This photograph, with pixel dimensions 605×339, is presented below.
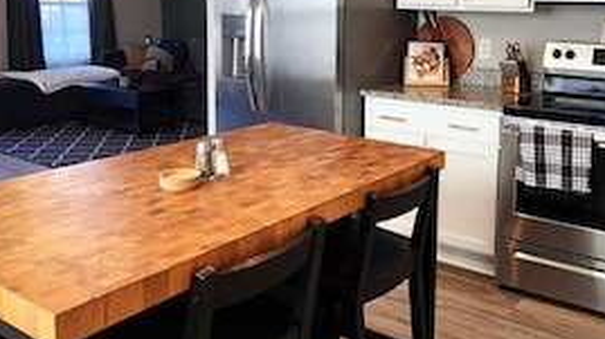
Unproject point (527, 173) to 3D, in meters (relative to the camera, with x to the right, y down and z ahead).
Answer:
(1.05, 0.02, 2.70)

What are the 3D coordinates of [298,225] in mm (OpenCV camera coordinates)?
(3, 130, 1543)

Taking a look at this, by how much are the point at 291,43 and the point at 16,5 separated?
18.4ft

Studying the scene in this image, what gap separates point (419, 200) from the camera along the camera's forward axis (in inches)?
69.7

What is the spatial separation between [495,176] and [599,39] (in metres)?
0.95

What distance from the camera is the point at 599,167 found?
8.24 feet

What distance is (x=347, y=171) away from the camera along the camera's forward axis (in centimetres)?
187

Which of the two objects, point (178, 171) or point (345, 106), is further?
point (345, 106)

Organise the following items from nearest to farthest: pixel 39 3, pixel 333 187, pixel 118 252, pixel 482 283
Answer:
1. pixel 118 252
2. pixel 333 187
3. pixel 482 283
4. pixel 39 3

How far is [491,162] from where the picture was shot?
2950 mm

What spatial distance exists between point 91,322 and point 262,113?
2.55 metres

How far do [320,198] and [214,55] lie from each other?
2.40 metres

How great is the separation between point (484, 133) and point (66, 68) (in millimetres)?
6322

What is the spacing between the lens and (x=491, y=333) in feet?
8.67

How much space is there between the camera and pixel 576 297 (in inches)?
107

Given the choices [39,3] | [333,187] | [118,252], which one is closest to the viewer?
[118,252]

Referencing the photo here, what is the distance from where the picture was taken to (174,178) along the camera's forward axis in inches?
69.1

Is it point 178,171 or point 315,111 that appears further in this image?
point 315,111

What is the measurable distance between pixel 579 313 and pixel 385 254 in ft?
4.40

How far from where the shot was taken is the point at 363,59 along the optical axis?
3380mm

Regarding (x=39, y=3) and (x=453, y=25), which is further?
(x=39, y=3)

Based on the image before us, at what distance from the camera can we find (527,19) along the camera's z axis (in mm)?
3222

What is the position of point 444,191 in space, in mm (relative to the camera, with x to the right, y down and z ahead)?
(766, 116, 3183)
